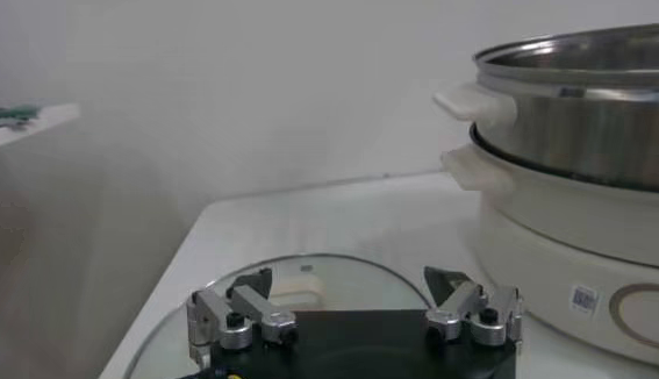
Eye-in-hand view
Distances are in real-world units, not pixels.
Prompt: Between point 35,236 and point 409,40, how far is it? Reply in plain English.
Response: Straight line: 0.788 m.

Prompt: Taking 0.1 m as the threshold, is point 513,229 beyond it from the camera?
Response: yes

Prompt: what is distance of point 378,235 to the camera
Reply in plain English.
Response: It's 0.517 m away.

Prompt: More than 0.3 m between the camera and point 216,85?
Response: yes

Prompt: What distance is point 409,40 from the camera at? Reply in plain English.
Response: That's 0.596 m.

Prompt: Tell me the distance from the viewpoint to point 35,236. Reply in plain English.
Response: That's 0.742 m.

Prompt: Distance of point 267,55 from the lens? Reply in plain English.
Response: Point 267,55 sits about 0.605 m away.

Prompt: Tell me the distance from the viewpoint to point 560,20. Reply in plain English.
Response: About 0.581 m.

